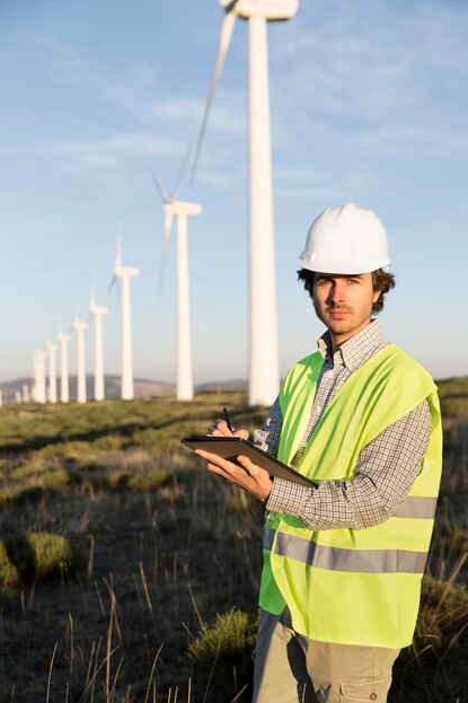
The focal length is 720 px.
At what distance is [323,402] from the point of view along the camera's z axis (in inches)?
102

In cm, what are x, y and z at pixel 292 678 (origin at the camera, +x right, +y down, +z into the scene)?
(21, 117, 259)

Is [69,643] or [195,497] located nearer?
[69,643]

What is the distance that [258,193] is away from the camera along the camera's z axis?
26.9 m

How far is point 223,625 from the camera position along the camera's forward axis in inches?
202

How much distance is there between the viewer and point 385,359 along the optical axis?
2.46 m

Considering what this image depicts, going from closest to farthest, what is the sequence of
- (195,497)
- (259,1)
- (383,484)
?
(383,484)
(195,497)
(259,1)

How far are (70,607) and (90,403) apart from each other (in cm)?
5306

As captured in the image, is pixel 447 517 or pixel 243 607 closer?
pixel 243 607

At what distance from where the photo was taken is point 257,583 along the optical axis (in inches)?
261

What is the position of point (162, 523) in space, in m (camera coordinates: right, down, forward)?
(-0.94, 2.27, 9.57)

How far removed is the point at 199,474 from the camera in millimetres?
12799

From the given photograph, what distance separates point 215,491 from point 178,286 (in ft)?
109

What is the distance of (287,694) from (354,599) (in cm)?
54

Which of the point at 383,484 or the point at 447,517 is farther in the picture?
the point at 447,517

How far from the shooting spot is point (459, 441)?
1338 cm

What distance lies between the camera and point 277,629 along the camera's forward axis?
2.57 m

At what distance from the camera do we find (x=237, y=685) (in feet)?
15.8

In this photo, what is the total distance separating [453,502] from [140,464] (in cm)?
745

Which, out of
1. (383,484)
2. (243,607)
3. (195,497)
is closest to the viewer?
(383,484)

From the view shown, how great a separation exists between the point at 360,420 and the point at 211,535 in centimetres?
690

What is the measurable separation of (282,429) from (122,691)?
3.14m

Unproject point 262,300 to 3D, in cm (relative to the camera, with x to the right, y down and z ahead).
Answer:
(108, -195, 2769)
